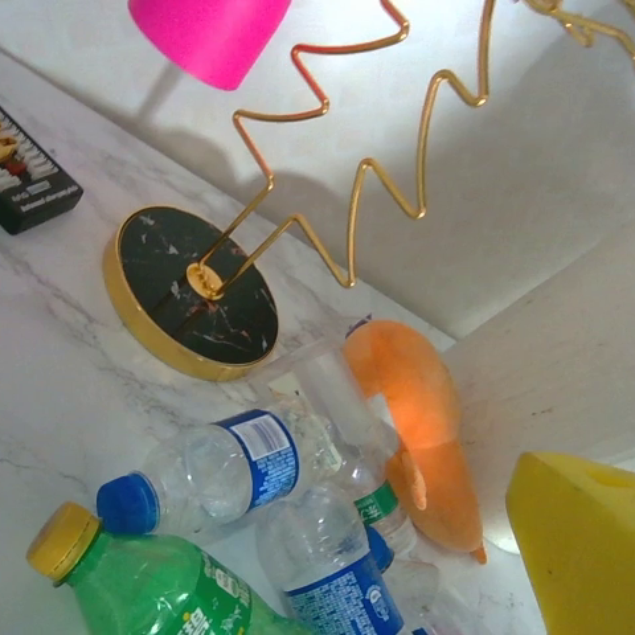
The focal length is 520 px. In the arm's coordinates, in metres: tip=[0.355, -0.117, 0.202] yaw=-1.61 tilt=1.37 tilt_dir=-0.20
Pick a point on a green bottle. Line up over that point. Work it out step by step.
Green bottle: at (152, 588)
Going straight down, the gripper lands: left of the picture
Offset right in the picture: about 0.057 m
Offset up in the picture: about 0.025 m
Picture right, in the arm's axes = (cos(yaw), sin(yaw)) = (cos(-1.61), sin(-1.61)) = (-0.039, -0.999)
Picture up, in the arm's axes = (-sin(yaw), cos(yaw)) = (0.999, -0.039)
Move = offset right * picture right + offset up * picture up = 0.057 * (-0.039, -0.999) + 0.025 * (0.999, -0.039) = (0.023, -0.058) m
Target = tip + move = (0.355, -0.117) + (0.023, -0.058) = (0.378, -0.175) m
Length of the move = sqrt(0.023^2 + (-0.058)^2) = 0.062 m
Already lined up (within 0.02 m)? 0.062 >= 0.02, so no
